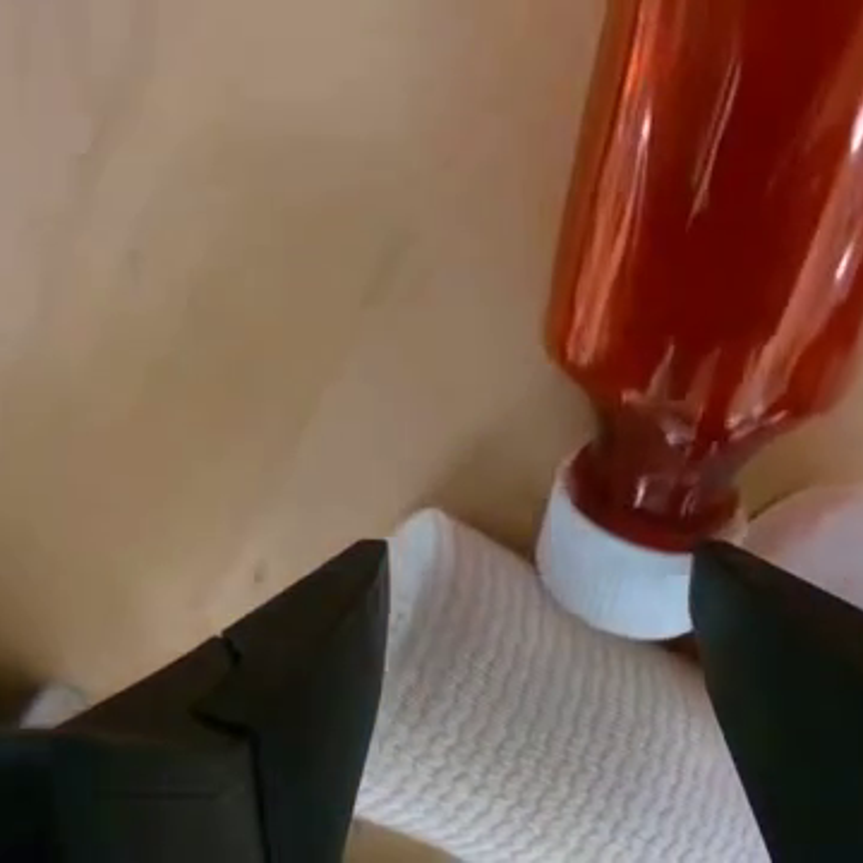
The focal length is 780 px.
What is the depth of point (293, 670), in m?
0.07
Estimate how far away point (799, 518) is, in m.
0.13
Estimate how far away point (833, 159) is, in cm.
8.8
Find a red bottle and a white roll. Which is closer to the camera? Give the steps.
Red bottle: pixel (761, 216), depth ≈ 9.1 cm
White roll: pixel (497, 722), depth ≈ 11.9 cm
Compare the depths: 9.1 < 11.9
Closer to the camera: red bottle
